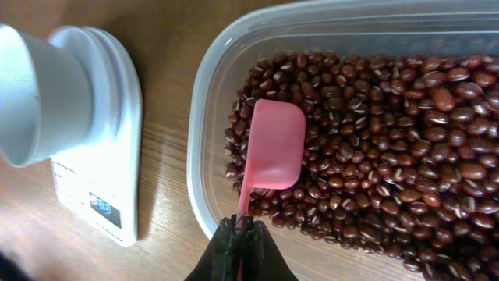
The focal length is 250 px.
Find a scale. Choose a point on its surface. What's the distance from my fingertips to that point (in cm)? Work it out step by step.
Where the fingertips would meet: at (246, 233), depth: about 9.5 cm
Scale: at (94, 168), depth: about 27.1 cm
Ahead = object depth - fingertip depth = 27.1 - 9.5 = 17.6 cm
Right of the fingertips: about -16.4 cm
Down from the fingertips: about -0.5 cm
Straight-line distance = sqrt(ahead^2 + right^2 + down^2) = sqrt(17.6^2 + (-16.4)^2 + (-0.5)^2) = 24.1 cm
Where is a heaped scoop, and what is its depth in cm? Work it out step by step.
Position in the image: (276, 140)
Edges: (247, 158), (300, 166)
Size in pixels = sqrt((300 - 247)^2 + (166 - 158)^2) = 54 px
Physical size: about 2.4 cm
Distance from the camera = focal length * physical size / size in pixels = 250 * 2.4 / 54 = 11.1 cm
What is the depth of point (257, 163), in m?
0.11
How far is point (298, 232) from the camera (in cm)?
18.2
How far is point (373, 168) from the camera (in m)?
0.12
